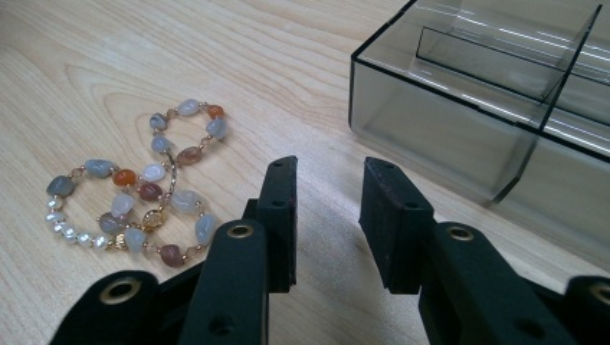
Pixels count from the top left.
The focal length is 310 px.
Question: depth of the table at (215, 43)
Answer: Its depth is about 19.2 cm.

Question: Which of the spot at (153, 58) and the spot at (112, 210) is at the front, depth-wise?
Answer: The spot at (112, 210) is nearer the lens.

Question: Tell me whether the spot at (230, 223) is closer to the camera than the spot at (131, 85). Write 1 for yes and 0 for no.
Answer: 1

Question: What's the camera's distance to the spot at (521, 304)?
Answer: I'd estimate 5.0 cm.

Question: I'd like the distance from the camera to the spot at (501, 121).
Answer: Depth: 8.4 cm.

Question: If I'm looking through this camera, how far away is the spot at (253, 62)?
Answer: Its depth is about 17.9 cm.

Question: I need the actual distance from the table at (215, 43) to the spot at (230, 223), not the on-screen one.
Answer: They're about 15.6 cm apart.

